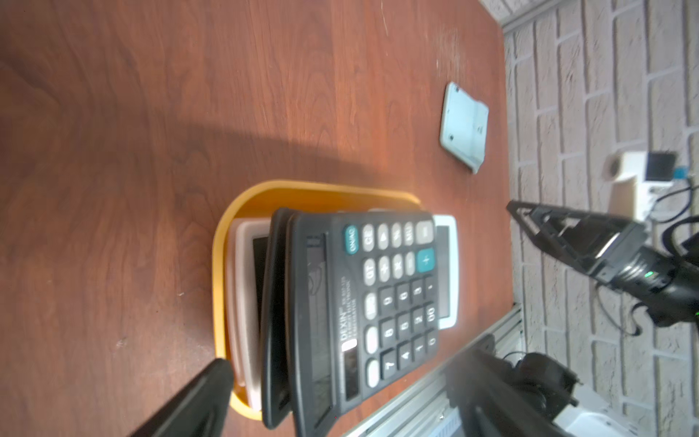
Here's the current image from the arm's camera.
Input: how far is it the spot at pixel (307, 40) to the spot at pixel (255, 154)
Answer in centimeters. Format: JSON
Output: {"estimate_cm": 14.3}
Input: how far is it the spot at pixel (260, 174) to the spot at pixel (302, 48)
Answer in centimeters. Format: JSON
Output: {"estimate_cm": 14.4}
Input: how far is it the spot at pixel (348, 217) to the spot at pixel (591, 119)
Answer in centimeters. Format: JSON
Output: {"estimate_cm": 74.7}
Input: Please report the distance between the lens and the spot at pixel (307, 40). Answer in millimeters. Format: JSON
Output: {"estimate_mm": 274}
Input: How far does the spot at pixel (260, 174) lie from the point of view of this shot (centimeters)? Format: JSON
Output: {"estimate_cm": 23.8}
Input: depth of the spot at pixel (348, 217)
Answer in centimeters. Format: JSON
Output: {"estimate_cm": 15.5}
